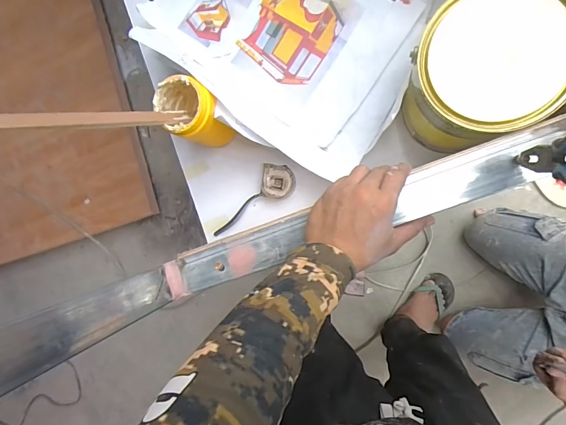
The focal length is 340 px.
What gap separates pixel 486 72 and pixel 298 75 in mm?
283

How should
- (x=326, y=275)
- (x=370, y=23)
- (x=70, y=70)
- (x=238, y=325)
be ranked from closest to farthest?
(x=238, y=325) → (x=326, y=275) → (x=370, y=23) → (x=70, y=70)

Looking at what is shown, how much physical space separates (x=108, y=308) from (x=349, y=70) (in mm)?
482

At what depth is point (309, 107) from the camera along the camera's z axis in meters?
0.559

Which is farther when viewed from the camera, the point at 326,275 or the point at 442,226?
the point at 442,226

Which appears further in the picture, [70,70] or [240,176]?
[70,70]

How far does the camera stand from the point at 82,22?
4.230 feet

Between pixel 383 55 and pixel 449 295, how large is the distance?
0.856m

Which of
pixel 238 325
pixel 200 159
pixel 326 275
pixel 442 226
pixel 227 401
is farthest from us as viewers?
pixel 442 226

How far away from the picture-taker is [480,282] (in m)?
1.085

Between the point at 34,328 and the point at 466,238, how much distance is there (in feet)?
3.571

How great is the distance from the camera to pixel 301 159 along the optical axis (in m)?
0.544

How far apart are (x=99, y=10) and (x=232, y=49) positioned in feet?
3.275

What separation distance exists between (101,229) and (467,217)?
1.270 meters

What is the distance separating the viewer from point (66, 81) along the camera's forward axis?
135.4 centimetres

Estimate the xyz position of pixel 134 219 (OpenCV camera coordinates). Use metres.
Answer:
(-0.606, 0.028, 1.383)

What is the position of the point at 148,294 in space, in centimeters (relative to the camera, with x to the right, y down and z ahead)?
(-15.9, 9.6, 40.0)

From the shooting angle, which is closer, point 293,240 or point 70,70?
point 293,240

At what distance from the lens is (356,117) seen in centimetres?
55.5

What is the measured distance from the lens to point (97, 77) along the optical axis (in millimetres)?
1427

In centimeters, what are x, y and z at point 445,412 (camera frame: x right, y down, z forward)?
(22.7, 27.9, 47.3)

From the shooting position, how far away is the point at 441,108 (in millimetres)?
388

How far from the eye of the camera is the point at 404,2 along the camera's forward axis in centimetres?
52.1
